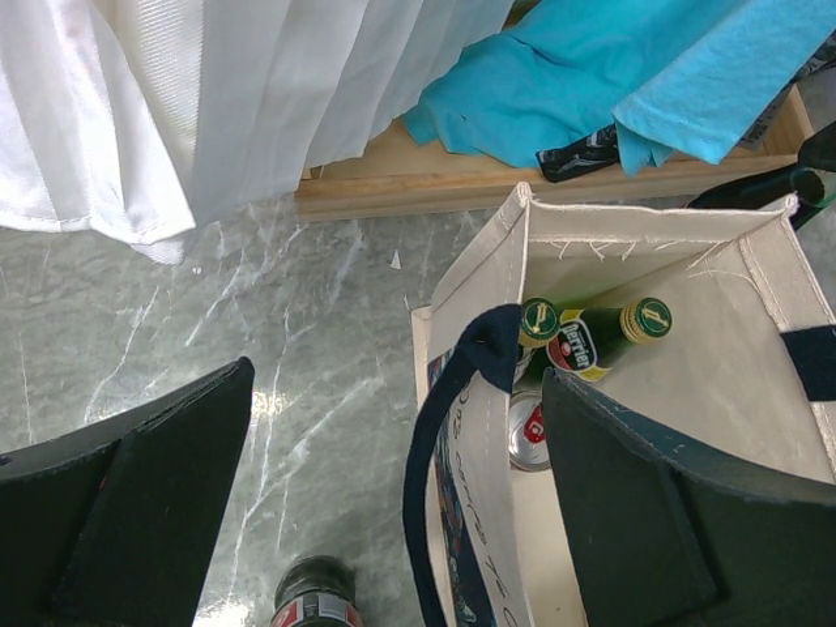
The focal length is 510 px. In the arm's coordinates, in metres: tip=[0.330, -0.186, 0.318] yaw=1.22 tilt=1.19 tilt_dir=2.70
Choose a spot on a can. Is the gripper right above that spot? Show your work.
Can: at (527, 431)
Going straight down, the gripper lands at: (331, 438)
Offset right in the image ~ 0.116 m
Offset up in the image ~ -0.001 m
Image right, in the arm's axes = (cos(yaw), sin(yaw)) = (cos(1.22), sin(1.22)) = (0.344, 0.939)
Image up, in the arm's axes = (-sin(yaw), cos(yaw)) = (-0.939, 0.344)
Move = offset right * image right + offset up * image up = 0.116 * (0.344, 0.939) + (-0.001) * (-0.939, 0.344) = (0.041, 0.109) m
Target = tip + move = (0.330, -0.186) + (0.041, 0.109) = (0.371, -0.077) m
Distance to move = sqrt(0.041**2 + 0.109**2) = 0.116 m
Lined up (within 0.02 m)? 0.116 >= 0.02, so no
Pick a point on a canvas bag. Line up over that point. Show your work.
Canvas bag: at (733, 274)
Going straight down, the gripper lands at: (331, 438)
Offset right in the image ~ 0.200 m
Offset up in the image ~ 0.079 m
Image right, in the arm's axes = (cos(yaw), sin(yaw)) = (cos(1.22), sin(1.22)) = (0.344, 0.939)
Image up, in the arm's axes = (-sin(yaw), cos(yaw)) = (-0.939, 0.344)
Move = offset right * image right + offset up * image up = 0.200 * (0.344, 0.939) + 0.079 * (-0.939, 0.344) = (-0.005, 0.215) m
Target = tip + move = (0.330, -0.186) + (-0.005, 0.215) = (0.325, 0.029) m
Distance to move = sqrt((-0.005)**2 + 0.215**2) = 0.215 m
Already lined up (within 0.02 m)? 0.215 >= 0.02, so no
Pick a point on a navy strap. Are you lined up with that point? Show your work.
Navy strap: at (811, 346)
Going straight down, the gripper lands at: (331, 438)
Offset right in the image ~ 0.217 m
Offset up in the image ~ 0.034 m
Image right, in the arm's axes = (cos(yaw), sin(yaw)) = (cos(1.22), sin(1.22)) = (0.344, 0.939)
Image up, in the arm's axes = (-sin(yaw), cos(yaw)) = (-0.939, 0.344)
Move = offset right * image right + offset up * image up = 0.217 * (0.344, 0.939) + 0.034 * (-0.939, 0.344) = (0.043, 0.215) m
Target = tip + move = (0.330, -0.186) + (0.043, 0.215) = (0.373, 0.029) m
Distance to move = sqrt(0.043**2 + 0.215**2) = 0.219 m
Lined up (within 0.02 m)? 0.219 >= 0.02, so no
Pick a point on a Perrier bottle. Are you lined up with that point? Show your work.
Perrier bottle: at (593, 338)
Going straight down, the gripper lands at: (331, 438)
Offset right in the image ~ 0.163 m
Offset up in the image ~ 0.061 m
Image right, in the arm's axes = (cos(yaw), sin(yaw)) = (cos(1.22), sin(1.22)) = (0.344, 0.939)
Image up, in the arm's axes = (-sin(yaw), cos(yaw)) = (-0.939, 0.344)
Move = offset right * image right + offset up * image up = 0.163 * (0.344, 0.939) + 0.061 * (-0.939, 0.344) = (-0.001, 0.174) m
Target = tip + move = (0.330, -0.186) + (-0.001, 0.174) = (0.329, -0.012) m
Distance to move = sqrt((-0.001)**2 + 0.174**2) = 0.174 m
Lined up (within 0.02 m)? 0.174 >= 0.02, so no
